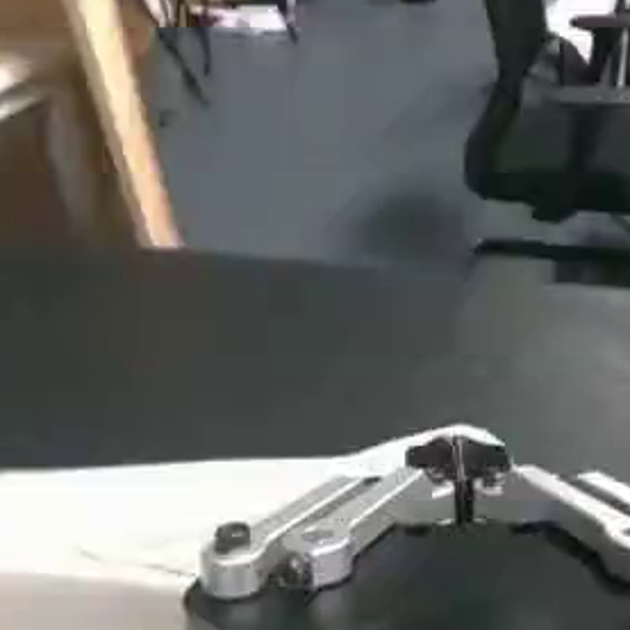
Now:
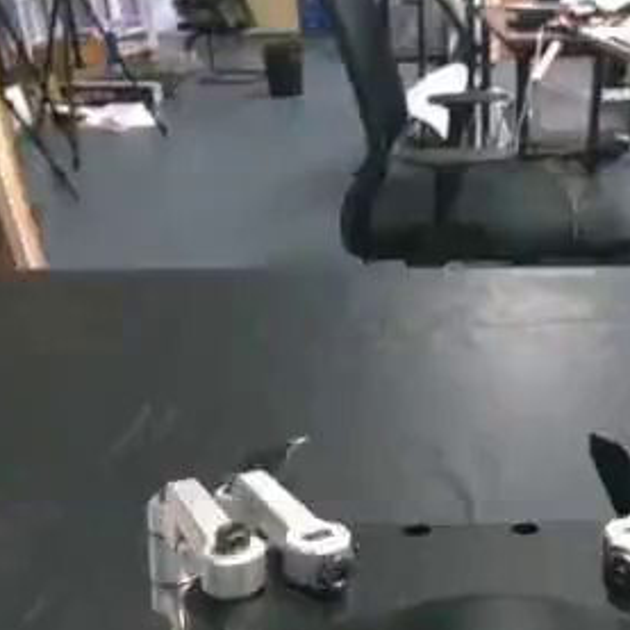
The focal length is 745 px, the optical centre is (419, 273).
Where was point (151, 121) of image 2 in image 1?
[283, 26]
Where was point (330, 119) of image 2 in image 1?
[465, 29]
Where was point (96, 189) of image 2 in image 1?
[226, 99]
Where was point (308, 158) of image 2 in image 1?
[438, 72]
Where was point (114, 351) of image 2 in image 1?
[175, 381]
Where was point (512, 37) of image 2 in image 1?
out of view
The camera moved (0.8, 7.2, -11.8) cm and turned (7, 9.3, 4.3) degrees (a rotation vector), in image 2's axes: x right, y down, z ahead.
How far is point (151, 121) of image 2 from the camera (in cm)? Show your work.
Match in image 1: (283, 26)
Lens distortion: small
Corrected for the turn = (283, 26) rotated by (-7, -9.3, -4.3) degrees = (144, 130)
Parallax in y = 130 - 121 = 9 px, too small to triangulate
Depth ≈ 455.4 cm
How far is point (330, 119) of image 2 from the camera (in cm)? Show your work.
Match in image 1: (465, 29)
Lens distortion: small
Corrected for the turn = (465, 29) rotated by (-7, -9.3, -4.3) degrees = (330, 127)
Parallax in y = 127 - 119 = 8 px, too small to triangulate
Depth ≈ 464.1 cm
